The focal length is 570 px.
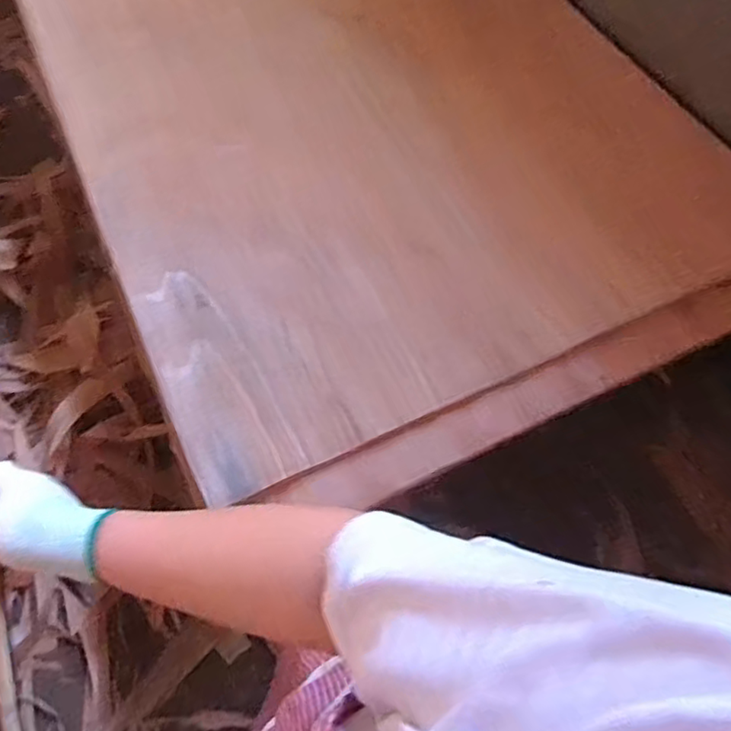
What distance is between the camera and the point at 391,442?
3.236 feet

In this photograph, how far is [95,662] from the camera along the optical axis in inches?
48.03

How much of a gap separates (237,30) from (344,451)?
3.598 ft

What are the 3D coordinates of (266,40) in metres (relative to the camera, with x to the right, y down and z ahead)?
(-0.243, -0.826, 1.319)

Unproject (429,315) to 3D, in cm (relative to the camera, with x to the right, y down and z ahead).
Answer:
(10.8, -9.9, 107.2)

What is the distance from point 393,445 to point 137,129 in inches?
30.98

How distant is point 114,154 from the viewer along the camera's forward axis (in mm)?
1025

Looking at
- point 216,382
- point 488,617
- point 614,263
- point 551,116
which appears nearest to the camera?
point 488,617

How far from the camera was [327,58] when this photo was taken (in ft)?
4.392

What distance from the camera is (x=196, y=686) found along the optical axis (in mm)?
1284

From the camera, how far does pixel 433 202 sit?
1180 mm

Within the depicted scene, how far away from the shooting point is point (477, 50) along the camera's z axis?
135.8 cm

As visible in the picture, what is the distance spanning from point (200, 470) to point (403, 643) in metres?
0.644

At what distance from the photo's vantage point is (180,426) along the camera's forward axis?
2.961ft

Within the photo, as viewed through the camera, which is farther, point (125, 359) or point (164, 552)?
point (125, 359)

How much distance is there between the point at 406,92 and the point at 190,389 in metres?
0.874

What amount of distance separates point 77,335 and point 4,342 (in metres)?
0.231

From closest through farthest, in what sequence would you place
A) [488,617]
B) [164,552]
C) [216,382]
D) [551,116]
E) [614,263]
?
1. [488,617]
2. [164,552]
3. [216,382]
4. [614,263]
5. [551,116]

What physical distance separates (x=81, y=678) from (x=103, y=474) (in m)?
0.390

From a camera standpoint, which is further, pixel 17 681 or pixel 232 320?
pixel 17 681

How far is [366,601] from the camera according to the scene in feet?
1.047

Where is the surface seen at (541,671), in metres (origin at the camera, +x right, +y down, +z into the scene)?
(0.057, 0.102, 0.238)

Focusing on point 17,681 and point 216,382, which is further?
point 17,681
